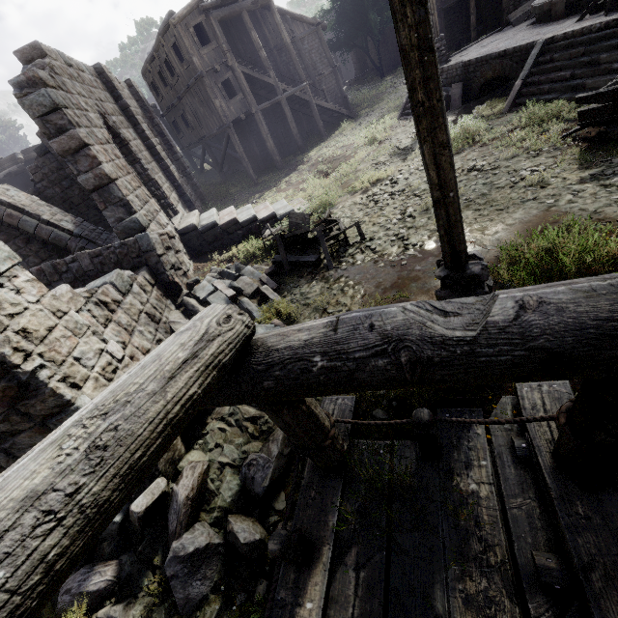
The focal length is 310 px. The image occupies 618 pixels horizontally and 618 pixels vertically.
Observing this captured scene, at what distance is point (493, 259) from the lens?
5.72 meters

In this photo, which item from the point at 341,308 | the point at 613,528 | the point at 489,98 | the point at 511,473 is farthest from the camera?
the point at 489,98

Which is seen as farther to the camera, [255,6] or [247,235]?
[255,6]

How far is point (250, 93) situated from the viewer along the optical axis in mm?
19969

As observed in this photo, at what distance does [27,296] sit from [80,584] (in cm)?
347

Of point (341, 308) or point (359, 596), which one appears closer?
point (359, 596)

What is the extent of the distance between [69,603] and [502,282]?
7.28 m

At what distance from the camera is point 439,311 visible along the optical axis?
5.93ft

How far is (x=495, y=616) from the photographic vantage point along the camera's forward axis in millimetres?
2385

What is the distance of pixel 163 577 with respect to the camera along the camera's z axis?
3.64 m

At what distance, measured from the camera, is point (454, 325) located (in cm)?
165

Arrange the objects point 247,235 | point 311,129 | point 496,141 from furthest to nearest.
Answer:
point 311,129, point 247,235, point 496,141

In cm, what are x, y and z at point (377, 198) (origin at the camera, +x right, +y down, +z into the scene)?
(227, -368, 1028)

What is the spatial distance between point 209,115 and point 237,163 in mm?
5809

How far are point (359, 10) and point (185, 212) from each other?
3231 cm

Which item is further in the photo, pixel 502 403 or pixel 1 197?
pixel 1 197

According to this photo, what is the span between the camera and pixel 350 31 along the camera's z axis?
3216 cm

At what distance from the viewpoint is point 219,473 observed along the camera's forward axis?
421 centimetres

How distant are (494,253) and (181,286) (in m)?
7.40

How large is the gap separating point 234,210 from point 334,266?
6986 millimetres

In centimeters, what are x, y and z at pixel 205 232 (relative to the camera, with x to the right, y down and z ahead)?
(-405, -299, 1205)

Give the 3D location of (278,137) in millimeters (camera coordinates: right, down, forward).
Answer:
(-2361, -13304, 23984)

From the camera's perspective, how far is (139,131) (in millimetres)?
13867
